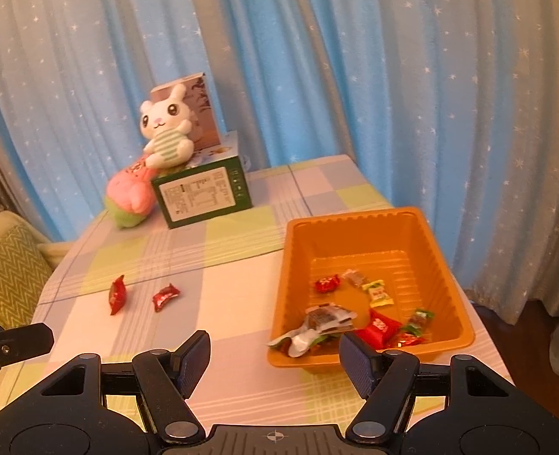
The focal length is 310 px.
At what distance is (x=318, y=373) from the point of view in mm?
345

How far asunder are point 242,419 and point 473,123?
0.977 m

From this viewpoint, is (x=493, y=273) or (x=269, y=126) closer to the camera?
(x=269, y=126)

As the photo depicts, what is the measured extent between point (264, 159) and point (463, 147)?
0.626 m

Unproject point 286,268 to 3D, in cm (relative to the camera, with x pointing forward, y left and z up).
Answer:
(42.3, -0.9, -5.4)

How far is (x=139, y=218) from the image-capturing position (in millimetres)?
762

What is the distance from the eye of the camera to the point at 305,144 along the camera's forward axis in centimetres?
99.5

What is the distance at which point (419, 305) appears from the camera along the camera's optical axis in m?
0.397

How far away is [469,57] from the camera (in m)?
0.709

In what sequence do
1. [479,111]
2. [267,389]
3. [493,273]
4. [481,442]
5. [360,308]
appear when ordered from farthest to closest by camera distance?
[493,273], [479,111], [360,308], [267,389], [481,442]

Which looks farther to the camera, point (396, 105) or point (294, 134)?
point (294, 134)

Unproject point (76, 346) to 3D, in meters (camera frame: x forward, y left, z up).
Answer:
(0.446, 0.352, -0.197)

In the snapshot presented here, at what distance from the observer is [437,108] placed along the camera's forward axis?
0.794 metres

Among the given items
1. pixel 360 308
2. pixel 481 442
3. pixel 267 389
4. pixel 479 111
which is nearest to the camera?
pixel 481 442

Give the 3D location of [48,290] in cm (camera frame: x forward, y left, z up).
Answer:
(60.9, 54.9, -13.5)

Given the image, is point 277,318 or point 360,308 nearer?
point 277,318

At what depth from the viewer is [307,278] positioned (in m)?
0.477

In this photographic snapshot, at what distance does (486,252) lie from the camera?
3.504ft

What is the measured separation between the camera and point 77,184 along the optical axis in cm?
121.1

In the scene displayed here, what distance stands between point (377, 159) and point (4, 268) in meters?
1.518

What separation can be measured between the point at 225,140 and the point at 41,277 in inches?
42.77

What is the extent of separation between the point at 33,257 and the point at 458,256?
1.817 m

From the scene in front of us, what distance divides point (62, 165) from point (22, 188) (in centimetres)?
33.9
